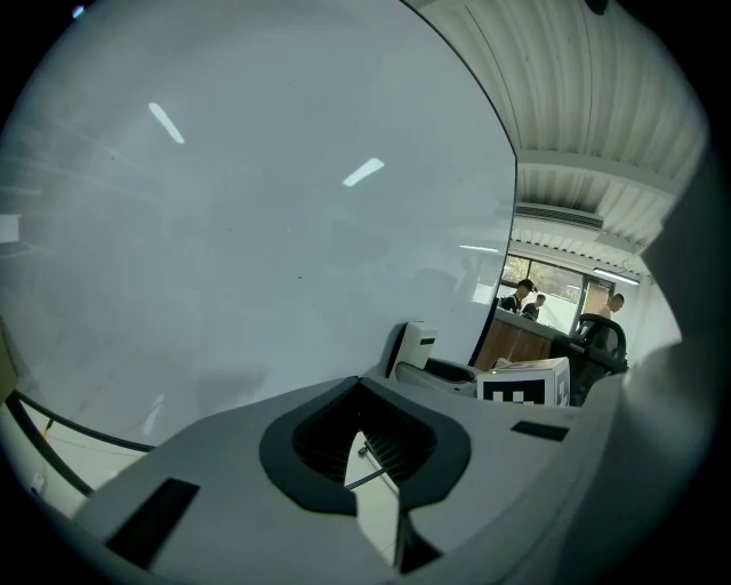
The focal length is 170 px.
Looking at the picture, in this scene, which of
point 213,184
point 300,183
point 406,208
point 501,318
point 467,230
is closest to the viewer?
point 213,184

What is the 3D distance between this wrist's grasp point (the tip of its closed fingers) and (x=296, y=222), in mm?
122

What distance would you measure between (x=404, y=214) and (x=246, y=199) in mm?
160

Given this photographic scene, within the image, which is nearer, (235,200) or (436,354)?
(235,200)

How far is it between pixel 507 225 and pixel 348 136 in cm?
58.5

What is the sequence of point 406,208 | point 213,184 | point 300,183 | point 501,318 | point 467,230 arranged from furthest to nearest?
point 501,318 → point 467,230 → point 406,208 → point 300,183 → point 213,184

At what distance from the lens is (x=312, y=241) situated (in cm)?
14.1

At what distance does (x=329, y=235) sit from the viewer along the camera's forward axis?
14.8 cm

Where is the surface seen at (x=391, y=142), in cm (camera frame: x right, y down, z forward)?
(3.2, -15.4, 15.2)

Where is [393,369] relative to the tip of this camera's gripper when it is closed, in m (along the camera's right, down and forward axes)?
(0.040, 0.073, 0.135)

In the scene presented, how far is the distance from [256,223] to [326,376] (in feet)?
0.580

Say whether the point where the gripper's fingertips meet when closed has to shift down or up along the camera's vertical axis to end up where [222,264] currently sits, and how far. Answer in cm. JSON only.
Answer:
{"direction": "up", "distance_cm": 6.9}

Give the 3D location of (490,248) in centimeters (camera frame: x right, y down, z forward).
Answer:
(32.9, -9.6, 37.6)

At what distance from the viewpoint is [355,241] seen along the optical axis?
16.4cm

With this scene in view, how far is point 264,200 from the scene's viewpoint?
0.361ft

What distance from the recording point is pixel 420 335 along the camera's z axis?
0.227 metres

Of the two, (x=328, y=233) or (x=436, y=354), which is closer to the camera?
(x=328, y=233)

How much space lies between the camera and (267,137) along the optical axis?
95mm

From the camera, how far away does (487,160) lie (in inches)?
10.89

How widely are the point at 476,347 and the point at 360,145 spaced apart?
26.77 inches

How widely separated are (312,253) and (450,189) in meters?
0.228

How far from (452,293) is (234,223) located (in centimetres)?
34.4

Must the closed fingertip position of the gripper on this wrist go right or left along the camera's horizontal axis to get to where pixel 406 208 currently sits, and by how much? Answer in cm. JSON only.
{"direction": "right", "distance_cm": 4.4}

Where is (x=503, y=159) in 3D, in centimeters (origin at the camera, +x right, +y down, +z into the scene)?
(40.5, -36.4, 34.3)

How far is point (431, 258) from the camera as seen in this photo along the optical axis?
0.785ft

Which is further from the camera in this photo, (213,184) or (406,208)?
(406,208)

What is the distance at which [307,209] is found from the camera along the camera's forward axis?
0.130 metres
